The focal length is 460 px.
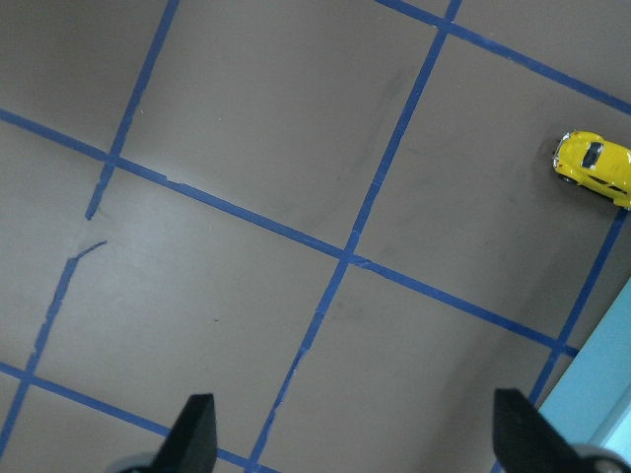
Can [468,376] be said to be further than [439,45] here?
Yes

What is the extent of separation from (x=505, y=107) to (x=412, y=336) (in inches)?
9.55

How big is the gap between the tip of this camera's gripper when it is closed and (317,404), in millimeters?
331

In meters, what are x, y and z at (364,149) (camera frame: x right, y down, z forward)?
(0.045, -0.085, 0.445)

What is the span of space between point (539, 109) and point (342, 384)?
335 mm

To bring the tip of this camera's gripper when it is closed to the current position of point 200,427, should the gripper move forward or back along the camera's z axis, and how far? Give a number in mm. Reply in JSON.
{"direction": "back", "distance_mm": 32}

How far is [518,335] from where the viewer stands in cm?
46.6

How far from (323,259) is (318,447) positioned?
0.197 m

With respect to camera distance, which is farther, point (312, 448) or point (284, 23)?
point (312, 448)

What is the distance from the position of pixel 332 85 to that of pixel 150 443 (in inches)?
15.98

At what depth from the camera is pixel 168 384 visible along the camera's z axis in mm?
466

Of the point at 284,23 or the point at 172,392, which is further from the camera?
the point at 172,392

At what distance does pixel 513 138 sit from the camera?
447 millimetres

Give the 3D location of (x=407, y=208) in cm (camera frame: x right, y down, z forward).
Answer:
(8.9, -2.8, 45.2)

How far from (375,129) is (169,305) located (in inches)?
10.53

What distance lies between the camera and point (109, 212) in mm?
448

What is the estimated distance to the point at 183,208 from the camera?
0.448 m

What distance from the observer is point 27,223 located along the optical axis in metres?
0.447

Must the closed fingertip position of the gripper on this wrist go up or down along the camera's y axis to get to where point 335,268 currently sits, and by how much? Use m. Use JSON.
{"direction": "up", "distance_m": 0.026}

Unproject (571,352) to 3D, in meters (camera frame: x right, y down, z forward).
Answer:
(0.260, 0.119, 0.468)

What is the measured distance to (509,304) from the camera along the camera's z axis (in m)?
0.463

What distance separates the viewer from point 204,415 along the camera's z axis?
0.433ft

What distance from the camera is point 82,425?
46.9cm

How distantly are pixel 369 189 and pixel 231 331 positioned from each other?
0.198m

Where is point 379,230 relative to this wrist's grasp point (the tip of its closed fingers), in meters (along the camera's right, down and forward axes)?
(0.049, -0.064, 0.293)
